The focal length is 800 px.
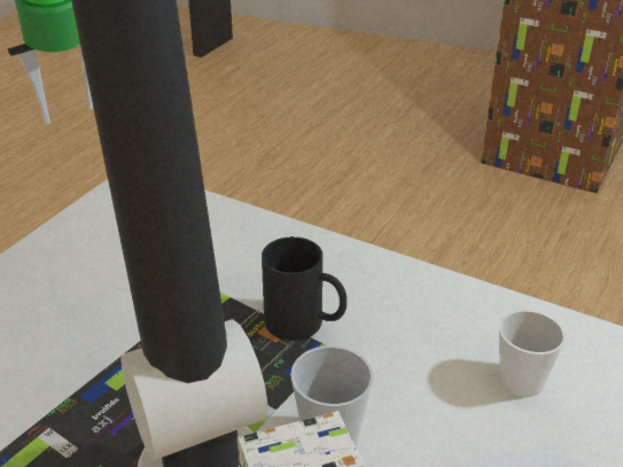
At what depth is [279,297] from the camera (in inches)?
38.39

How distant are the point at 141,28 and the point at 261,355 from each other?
519 millimetres

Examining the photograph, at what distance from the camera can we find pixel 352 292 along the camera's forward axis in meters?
1.090

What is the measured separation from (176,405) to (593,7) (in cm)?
206.0

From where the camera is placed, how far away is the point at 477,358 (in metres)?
0.991

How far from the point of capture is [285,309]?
98.3cm

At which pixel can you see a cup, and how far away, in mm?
(333, 384), 886 mm

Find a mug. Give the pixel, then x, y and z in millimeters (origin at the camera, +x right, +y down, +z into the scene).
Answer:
(296, 292), at (-18, 70, 966)

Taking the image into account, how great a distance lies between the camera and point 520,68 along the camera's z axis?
8.385 ft

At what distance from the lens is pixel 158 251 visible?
64.7 cm

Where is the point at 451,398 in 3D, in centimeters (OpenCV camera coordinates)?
(16.1, 19.0, 93.8)

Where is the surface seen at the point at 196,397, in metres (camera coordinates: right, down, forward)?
(-0.101, 0.144, 0.705)

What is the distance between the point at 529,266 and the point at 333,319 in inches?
58.07

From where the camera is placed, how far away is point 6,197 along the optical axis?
8.634 feet

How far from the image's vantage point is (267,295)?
98.8 centimetres
